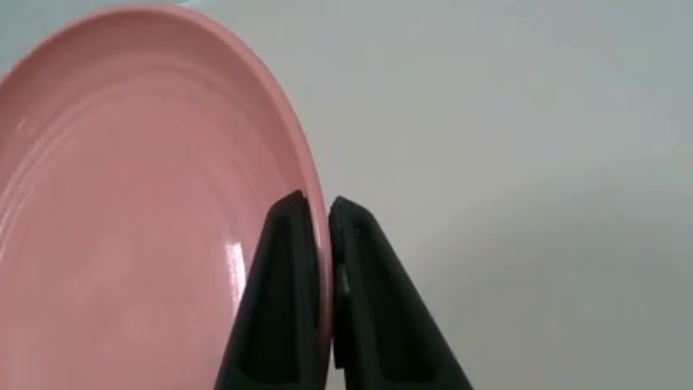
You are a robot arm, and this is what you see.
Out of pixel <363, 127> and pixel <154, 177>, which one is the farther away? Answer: Pixel <363, 127>
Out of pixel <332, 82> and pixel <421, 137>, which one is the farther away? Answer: Pixel <332, 82>
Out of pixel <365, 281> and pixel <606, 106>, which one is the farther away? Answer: Pixel <606, 106>
